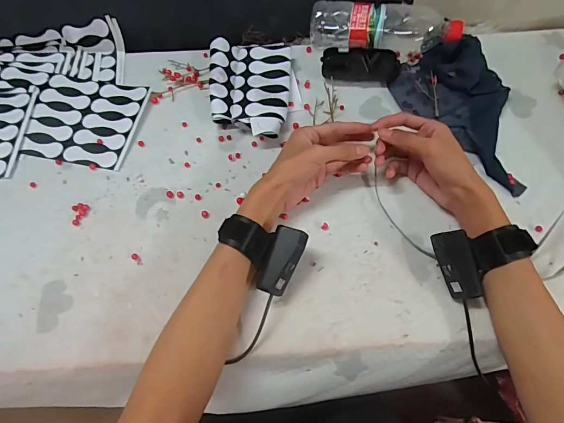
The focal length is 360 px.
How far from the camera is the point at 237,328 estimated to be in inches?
15.04

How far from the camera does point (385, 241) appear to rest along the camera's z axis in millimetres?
427

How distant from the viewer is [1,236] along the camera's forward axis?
43.2 centimetres

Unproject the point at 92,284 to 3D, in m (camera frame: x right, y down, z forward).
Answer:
(-0.215, 0.082, 0.412)

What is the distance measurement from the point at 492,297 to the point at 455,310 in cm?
3.8

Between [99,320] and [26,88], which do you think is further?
[26,88]

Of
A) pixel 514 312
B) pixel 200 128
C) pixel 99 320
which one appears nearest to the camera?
pixel 514 312

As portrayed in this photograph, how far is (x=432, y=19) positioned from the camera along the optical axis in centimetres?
52.7

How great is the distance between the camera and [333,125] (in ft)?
1.47

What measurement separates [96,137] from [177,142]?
11.3 cm

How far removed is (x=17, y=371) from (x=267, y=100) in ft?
1.38

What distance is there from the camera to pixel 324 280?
40.9 centimetres

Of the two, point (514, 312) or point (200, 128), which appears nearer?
point (514, 312)

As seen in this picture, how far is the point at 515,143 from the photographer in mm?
484

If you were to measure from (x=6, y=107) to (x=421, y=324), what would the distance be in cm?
61.4

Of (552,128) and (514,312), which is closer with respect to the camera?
(514,312)

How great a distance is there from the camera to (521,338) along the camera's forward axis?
33.6 centimetres

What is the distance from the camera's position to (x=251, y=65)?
538 mm

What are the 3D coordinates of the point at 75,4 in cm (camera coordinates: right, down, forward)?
(-30.6, -30.6, 53.6)

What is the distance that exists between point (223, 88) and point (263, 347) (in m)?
0.35

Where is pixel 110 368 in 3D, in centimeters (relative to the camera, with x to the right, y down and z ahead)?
(-17.8, 16.3, 37.7)

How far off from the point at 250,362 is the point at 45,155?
0.38 meters

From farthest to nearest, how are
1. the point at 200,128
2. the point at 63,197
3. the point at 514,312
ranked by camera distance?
the point at 200,128 → the point at 63,197 → the point at 514,312
